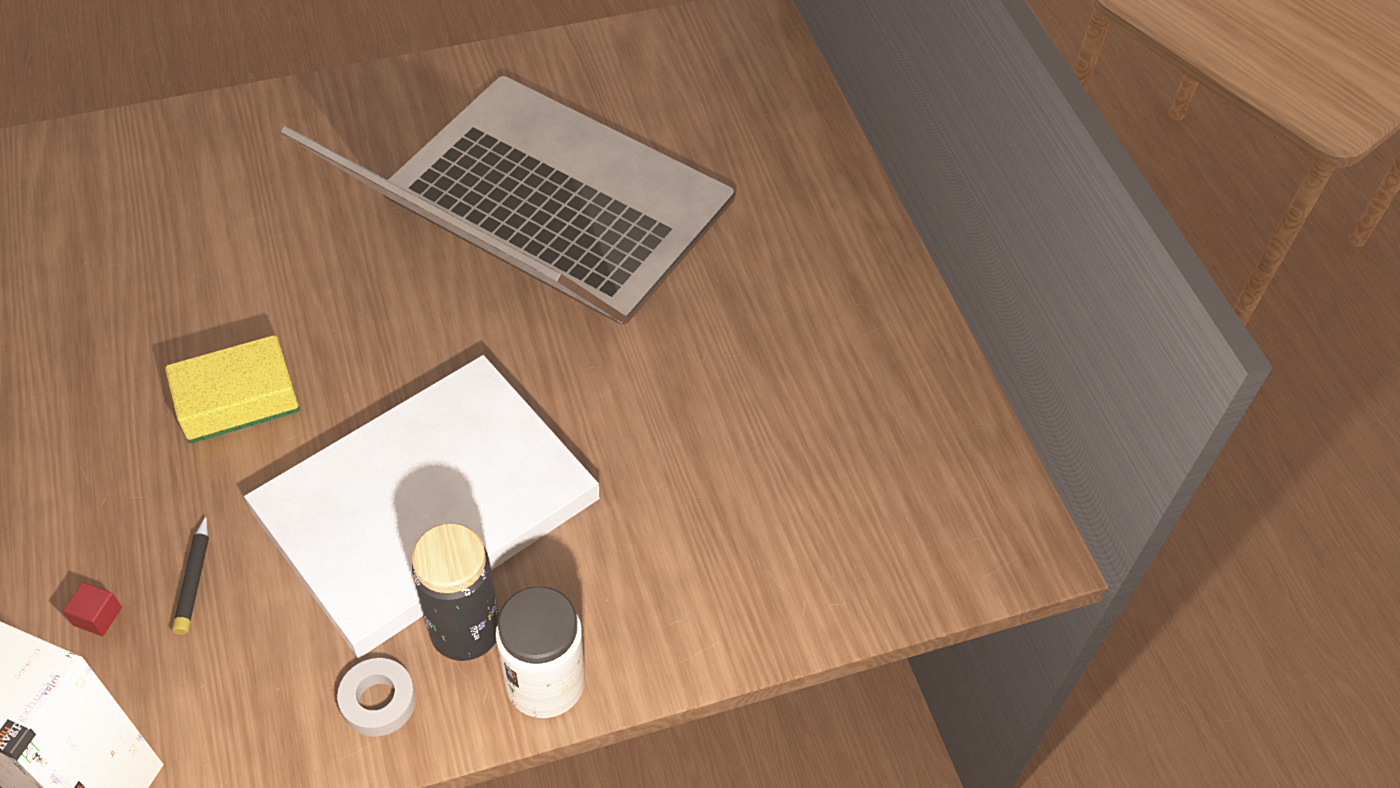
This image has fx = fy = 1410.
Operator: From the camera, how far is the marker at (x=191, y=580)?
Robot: around 1.23 m
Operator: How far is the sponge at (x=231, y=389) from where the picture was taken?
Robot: around 1.31 m
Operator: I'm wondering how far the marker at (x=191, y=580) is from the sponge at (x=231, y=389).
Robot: around 0.19 m
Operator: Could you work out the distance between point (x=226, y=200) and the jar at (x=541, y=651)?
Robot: around 0.69 m
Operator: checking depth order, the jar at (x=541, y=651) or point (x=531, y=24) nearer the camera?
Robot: the jar at (x=541, y=651)
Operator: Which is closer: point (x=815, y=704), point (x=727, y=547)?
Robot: point (x=727, y=547)
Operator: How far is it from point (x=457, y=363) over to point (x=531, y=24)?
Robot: around 1.37 m
